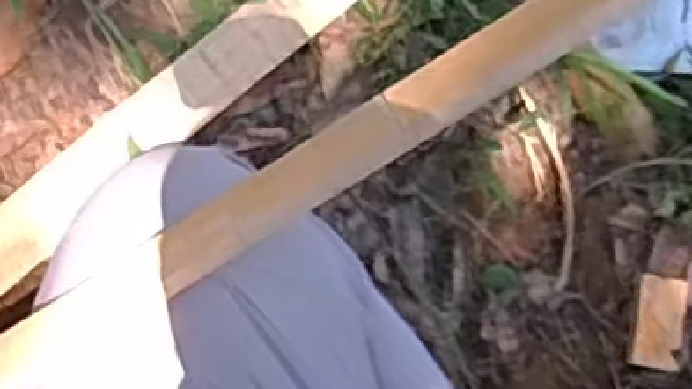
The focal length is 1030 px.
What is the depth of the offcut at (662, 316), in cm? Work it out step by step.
Edge pixels: (666, 277), (652, 369)
Actual size ≈ 8.3 cm
Size in the image = √((666 − 652)² + (369 − 277)²) = 93 px
Distance = focal length × actual size / size in the image = 1030 × 8.3 / 93 = 91.9 cm
